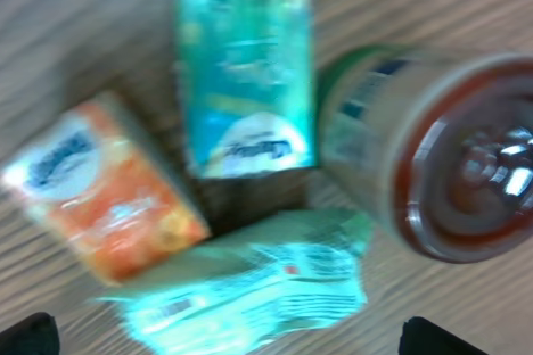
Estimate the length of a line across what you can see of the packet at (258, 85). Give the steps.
Real span ≈ 5.0 cm
Endpoints: (182, 88), (313, 84)
Span in the image = √((313 - 182)² + (88 - 84)²) = 131 px
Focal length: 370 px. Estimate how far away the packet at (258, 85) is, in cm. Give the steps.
Depth = focal length · real span / span in the image = 370 · 5.0 / 131 = 14.1 cm
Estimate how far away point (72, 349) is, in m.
0.21
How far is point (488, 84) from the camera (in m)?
0.10
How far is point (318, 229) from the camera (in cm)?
16.5
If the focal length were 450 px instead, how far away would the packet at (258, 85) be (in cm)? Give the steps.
Depth = focal length · real span / span in the image = 450 · 5.0 / 131 = 17.2 cm
